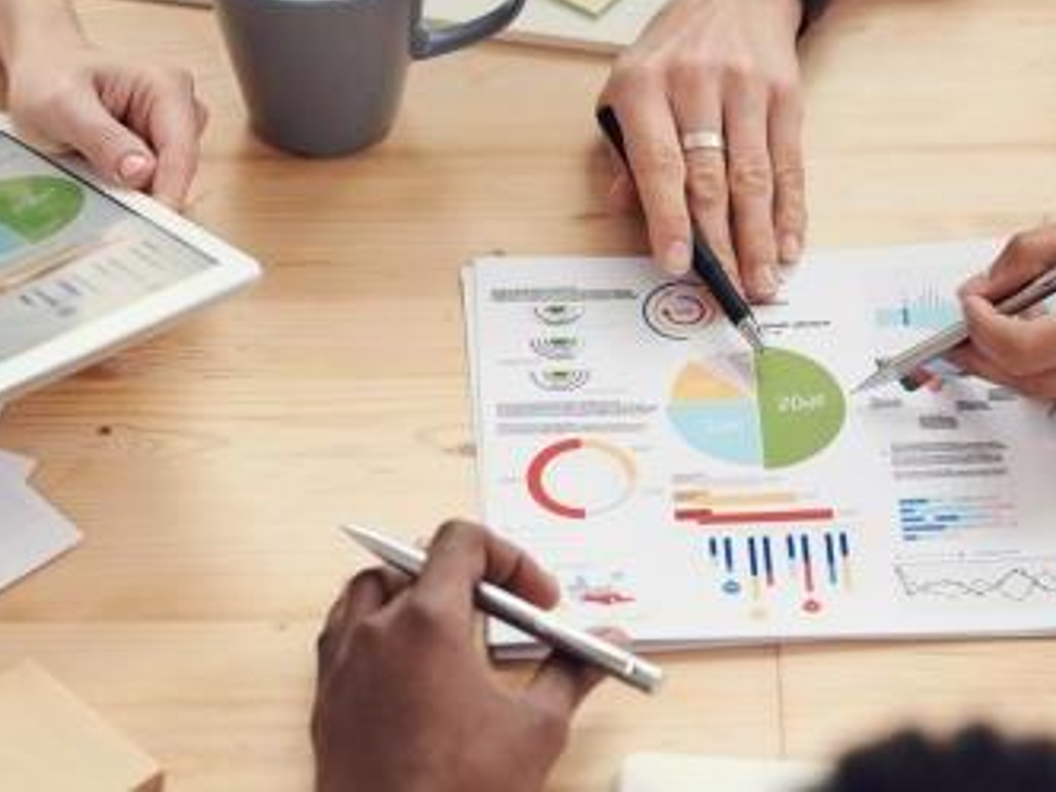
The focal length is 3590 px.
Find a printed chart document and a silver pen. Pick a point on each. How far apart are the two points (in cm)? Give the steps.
Printed chart document: at (834, 472), depth ≈ 129.0 cm
Silver pen: at (526, 618), depth ≈ 120.9 cm
Offset in the image plane ≈ 11.5 cm
Depth offset = 129.0 - 120.9 = 8.1 cm
Straight-line distance = √(offset in the image plane² + depth offset²) = √(11.5² + 8.1²) = 14.1 cm
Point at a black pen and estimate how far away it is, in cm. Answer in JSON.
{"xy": [1022, 300], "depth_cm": 131.9}
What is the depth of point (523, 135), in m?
1.40
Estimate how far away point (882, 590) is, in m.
1.26
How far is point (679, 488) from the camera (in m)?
1.28
